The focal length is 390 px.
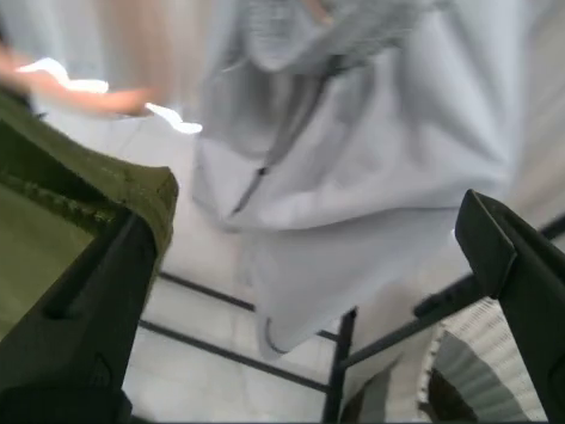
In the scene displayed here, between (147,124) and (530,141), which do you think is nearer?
(530,141)

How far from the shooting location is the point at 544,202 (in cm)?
112.2

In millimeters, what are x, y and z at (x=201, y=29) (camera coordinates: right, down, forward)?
(-214, -484, 1014)

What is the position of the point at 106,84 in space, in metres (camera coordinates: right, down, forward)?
(-0.575, -0.419, 1.257)

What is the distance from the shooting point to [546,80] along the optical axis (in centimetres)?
85.3

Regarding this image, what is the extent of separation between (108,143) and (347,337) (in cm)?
95.5

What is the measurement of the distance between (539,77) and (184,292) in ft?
3.332

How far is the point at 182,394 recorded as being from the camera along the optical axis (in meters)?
0.964

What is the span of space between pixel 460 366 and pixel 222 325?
613 mm

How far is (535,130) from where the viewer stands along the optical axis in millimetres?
958

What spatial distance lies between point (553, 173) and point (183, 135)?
112.8cm

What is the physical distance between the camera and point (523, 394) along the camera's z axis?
2.560ft

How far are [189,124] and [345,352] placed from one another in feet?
2.949

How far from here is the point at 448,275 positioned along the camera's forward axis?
1346mm

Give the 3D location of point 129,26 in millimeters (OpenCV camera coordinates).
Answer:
(-427, -518, 1070)

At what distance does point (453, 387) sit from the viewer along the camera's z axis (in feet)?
3.151

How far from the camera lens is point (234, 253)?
1148 millimetres

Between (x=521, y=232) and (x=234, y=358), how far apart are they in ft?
3.258

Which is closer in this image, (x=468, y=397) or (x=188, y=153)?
(x=468, y=397)

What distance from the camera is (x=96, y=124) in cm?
124.1
